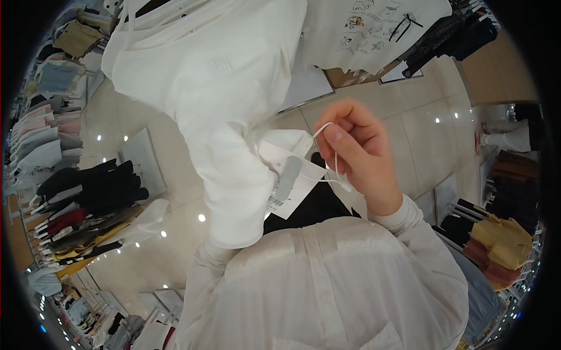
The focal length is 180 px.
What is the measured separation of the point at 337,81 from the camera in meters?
1.081

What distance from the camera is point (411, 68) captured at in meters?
0.599

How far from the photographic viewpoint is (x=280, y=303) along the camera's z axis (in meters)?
0.166

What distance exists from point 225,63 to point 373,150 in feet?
0.986

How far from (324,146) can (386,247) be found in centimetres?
16.3

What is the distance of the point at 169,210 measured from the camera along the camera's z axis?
56.57 inches

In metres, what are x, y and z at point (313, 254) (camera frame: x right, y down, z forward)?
(0.047, 0.097, 0.223)

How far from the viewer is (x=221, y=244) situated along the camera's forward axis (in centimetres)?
21.9

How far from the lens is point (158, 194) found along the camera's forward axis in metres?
1.408

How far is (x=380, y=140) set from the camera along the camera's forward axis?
139 mm

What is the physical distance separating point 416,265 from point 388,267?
0.045 m

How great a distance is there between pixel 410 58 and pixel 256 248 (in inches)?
42.34

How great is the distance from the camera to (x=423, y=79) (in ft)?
3.624

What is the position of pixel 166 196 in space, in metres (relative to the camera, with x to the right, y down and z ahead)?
(-1.015, 0.136, 1.409)

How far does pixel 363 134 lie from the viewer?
0.478 feet

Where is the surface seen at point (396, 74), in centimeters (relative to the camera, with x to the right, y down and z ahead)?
(104.4, -95.2, 110.5)
